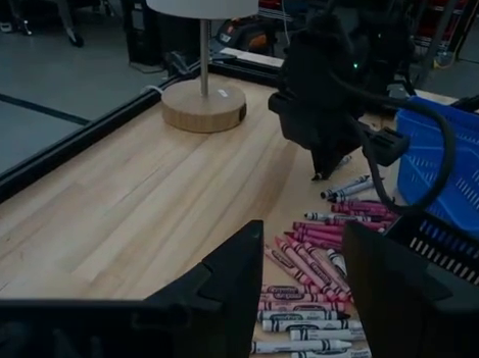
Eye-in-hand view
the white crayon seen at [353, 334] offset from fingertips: 6cm to the right, 17cm down, 12cm forward.
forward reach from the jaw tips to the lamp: 43cm.
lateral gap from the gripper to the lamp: 12cm to the left.
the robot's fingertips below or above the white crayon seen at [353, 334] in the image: Above.
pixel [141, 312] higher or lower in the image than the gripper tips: Lower.
